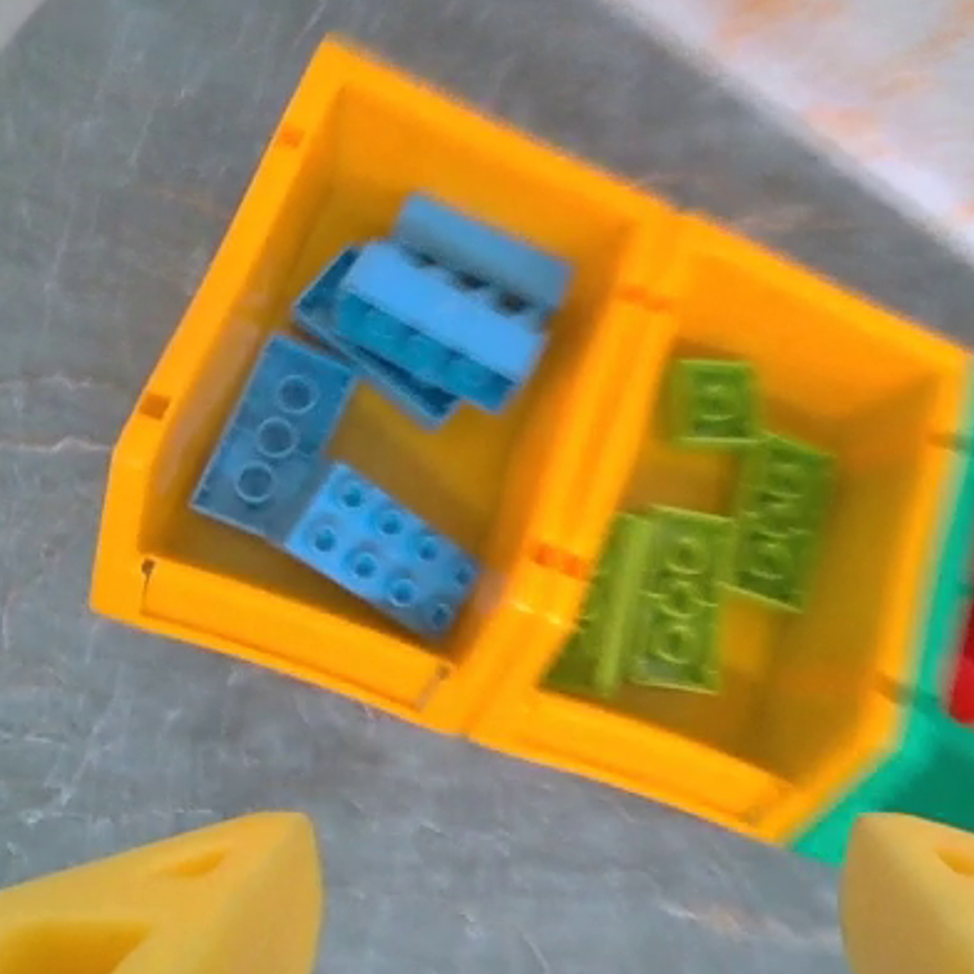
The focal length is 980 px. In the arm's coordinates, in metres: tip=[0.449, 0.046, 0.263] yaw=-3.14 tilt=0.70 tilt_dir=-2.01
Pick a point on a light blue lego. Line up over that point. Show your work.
Light blue lego: at (356, 532)
Spot straight below the gripper: (335, 722)
Gap right in the picture ≈ 0.001 m
Gap up in the picture ≈ 0.060 m
Picture right, in the arm's axes = (cos(yaw), sin(yaw)) = (cos(-3.14), sin(-3.14)) = (-1.000, -0.002)
Picture up, in the arm's axes = (-sin(yaw), cos(yaw)) = (0.002, -1.000)
Move = gap right × picture right + gap up × picture up = 0.001 × (-1.000, -0.002) + 0.060 × (0.002, -1.000) = (-0.001, -0.060) m
Target = tip + move = (0.449, 0.046) + (-0.001, -0.060) = (0.448, -0.014) m
Length of the move = √((-0.001)² + (-0.060)²) = 0.060 m
Lined up to begin with (within 0.02 m)? 0.060 ≥ 0.02, so no
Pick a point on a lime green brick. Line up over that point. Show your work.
Lime green brick: at (786, 475)
Spot straight below the gripper: (335, 722)
Gap right in the picture ≈ 0.164 m
Gap up in the picture ≈ 0.089 m
Picture right, in the arm's axes = (cos(yaw), sin(yaw)) = (cos(-3.14), sin(-3.14)) = (-1.000, -0.002)
Picture up, in the arm's axes = (-sin(yaw), cos(yaw)) = (0.002, -1.000)
Move = gap right × picture right + gap up × picture up = 0.164 × (-1.000, -0.002) + 0.089 × (0.002, -1.000) = (-0.164, -0.089) m
Target = tip + move = (0.449, 0.046) + (-0.164, -0.089) = (0.285, -0.043) m
Length of the move = √((-0.164)² + (-0.089)²) = 0.187 m
Lined up to begin with (within 0.02 m)? 0.187 ≥ 0.02, so no
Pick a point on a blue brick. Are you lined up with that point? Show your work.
Blue brick: at (262, 475)
Spot straight below the gripper: (335, 722)
Gap right in the picture ≈ -0.028 m
Gap up in the picture ≈ 0.079 m
Picture right, in the arm's axes = (cos(yaw), sin(yaw)) = (cos(-3.14), sin(-3.14)) = (-1.000, -0.002)
Picture up, in the arm's axes = (-sin(yaw), cos(yaw)) = (0.002, -1.000)
Move = gap right × picture right + gap up × picture up = -0.028 × (-1.000, -0.002) + 0.079 × (0.002, -1.000) = (0.028, -0.079) m
Target = tip + move = (0.449, 0.046) + (0.028, -0.079) = (0.477, -0.033) m
Length of the move = √(0.028² + (-0.079)²) = 0.084 m
Lined up (within 0.02 m)? 0.084 ≥ 0.02, so no
